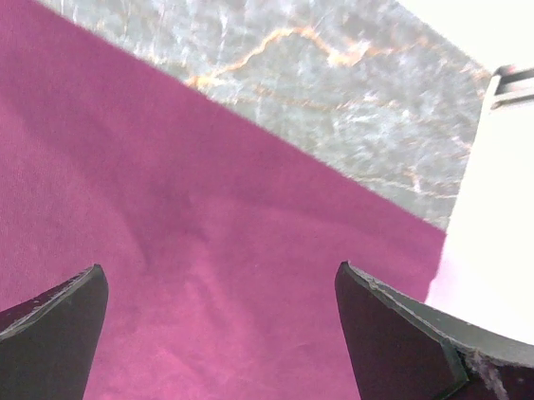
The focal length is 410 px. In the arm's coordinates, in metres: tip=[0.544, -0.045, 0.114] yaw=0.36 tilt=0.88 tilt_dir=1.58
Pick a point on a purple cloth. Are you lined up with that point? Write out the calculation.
Purple cloth: at (29, 160)
Where the gripper would land if lowered straight down: (157, 245)
Error right in the picture ≈ -0.067 m
Error up in the picture ≈ 0.047 m
Picture right, in the arm's axes = (cos(yaw), sin(yaw)) = (cos(0.36), sin(0.36)) = (0.936, 0.352)
Picture up, in the arm's axes = (-sin(yaw), cos(yaw)) = (-0.352, 0.936)
Move = error right × picture right + error up × picture up = -0.067 × (0.936, 0.352) + 0.047 × (-0.352, 0.936) = (-0.079, 0.020) m
Target = tip + move = (0.544, -0.045) + (-0.079, 0.020) = (0.465, -0.025) m
Length of the move = √((-0.079)² + 0.020²) = 0.081 m
Lined up (within 0.02 m)? 0.081 ≥ 0.02, so no
